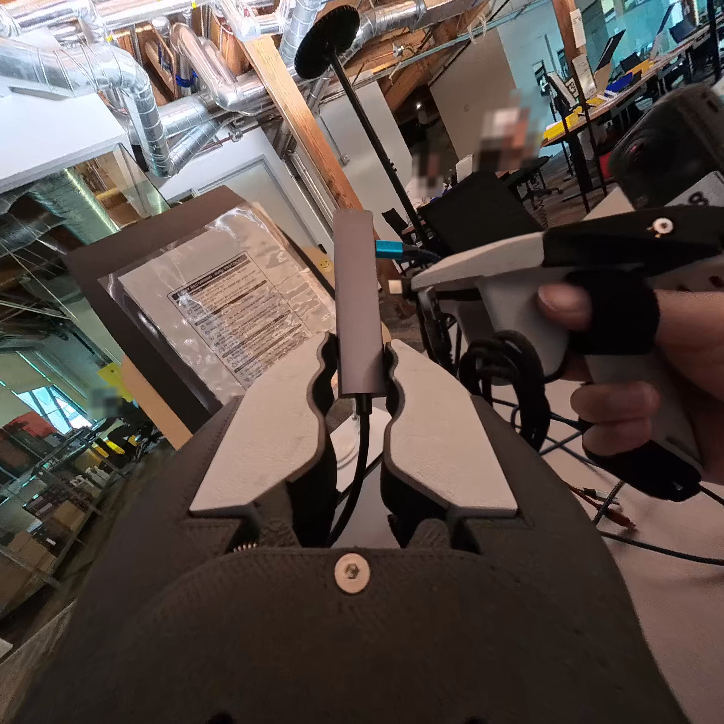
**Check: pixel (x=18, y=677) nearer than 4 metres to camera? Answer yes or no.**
yes

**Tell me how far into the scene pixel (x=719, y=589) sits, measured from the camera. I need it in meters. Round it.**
I'd estimate 0.2 metres.

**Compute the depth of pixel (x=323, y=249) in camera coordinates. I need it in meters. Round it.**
Somewhere near 4.2 metres.

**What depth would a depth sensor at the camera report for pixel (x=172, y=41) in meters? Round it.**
Maybe 2.5 metres.

